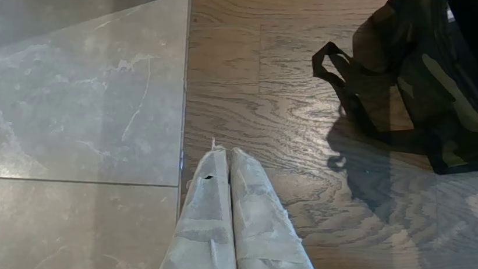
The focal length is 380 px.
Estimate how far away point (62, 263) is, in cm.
59.9
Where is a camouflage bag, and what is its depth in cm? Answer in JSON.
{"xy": [425, 66], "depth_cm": 51.6}
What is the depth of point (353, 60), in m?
0.63
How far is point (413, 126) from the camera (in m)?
0.61
